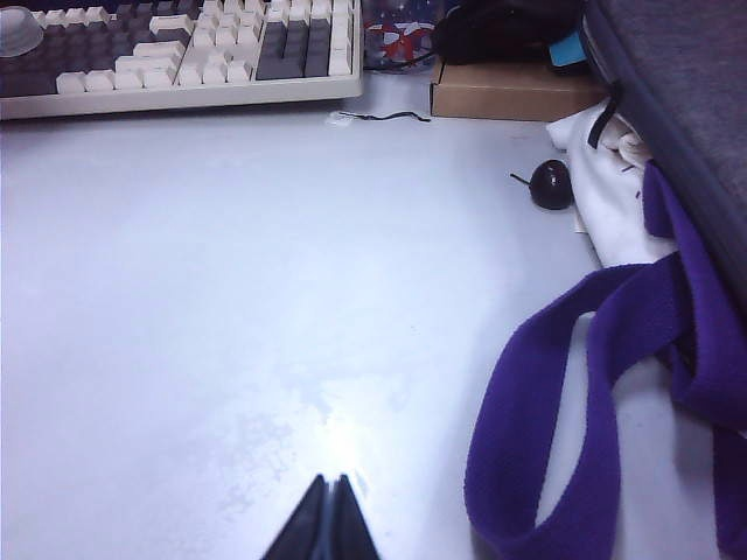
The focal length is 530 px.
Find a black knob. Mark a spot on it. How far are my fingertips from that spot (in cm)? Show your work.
Where the fingertips would meet: at (330, 484), depth ≈ 9.6 cm
Black knob: at (550, 184), depth ≈ 33.4 cm
Forward = object depth - fingertip depth = 33.4 - 9.6 = 23.8 cm
Right of the fingertips ≈ 11.6 cm
Down from the fingertips ≈ -9.6 cm
Distance = sqrt(forward^2 + right^2 + down^2) = sqrt(23.8^2 + 11.6^2 + (-9.6)^2) = 28.2 cm
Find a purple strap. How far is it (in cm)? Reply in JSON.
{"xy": [601, 403], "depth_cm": 20.0}
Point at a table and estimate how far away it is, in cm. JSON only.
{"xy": [175, 292], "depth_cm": 30.4}
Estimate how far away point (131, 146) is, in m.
0.423
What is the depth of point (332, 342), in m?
0.276
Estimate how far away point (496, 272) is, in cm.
30.7
